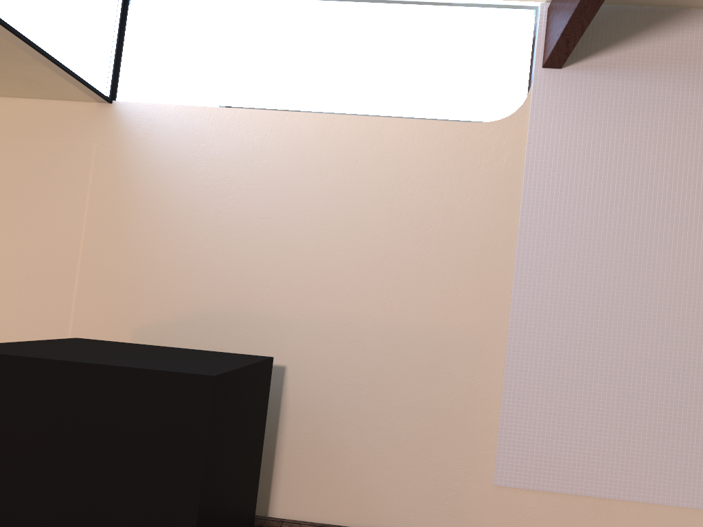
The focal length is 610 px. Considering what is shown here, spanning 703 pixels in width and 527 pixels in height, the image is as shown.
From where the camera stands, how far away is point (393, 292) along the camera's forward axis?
2.84 metres

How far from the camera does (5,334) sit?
2.99 m

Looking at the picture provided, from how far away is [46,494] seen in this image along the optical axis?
5.89 ft

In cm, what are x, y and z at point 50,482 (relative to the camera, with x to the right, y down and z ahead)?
(-89, 57, 179)

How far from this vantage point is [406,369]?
2817mm

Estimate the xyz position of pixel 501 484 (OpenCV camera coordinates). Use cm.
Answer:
(68, 89, 277)

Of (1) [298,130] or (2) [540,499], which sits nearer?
(2) [540,499]

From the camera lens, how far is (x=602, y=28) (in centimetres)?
286

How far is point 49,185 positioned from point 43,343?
3.65 ft

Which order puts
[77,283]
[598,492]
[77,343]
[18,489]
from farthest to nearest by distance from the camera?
[77,283] > [598,492] > [77,343] > [18,489]

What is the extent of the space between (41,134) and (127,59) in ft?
1.89

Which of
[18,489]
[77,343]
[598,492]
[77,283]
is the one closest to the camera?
[18,489]

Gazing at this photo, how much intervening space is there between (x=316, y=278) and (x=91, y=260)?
43.7 inches

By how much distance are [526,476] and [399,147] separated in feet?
5.36

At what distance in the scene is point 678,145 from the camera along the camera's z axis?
2.78 meters

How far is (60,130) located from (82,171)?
25 centimetres

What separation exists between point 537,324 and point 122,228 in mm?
2029

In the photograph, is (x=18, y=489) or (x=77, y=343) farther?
(x=77, y=343)

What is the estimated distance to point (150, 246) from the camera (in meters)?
2.95

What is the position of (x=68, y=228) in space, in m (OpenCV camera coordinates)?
(-1.39, -0.29, 2.99)

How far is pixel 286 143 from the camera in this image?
2.94m

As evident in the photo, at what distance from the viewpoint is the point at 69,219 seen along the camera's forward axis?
9.83 ft
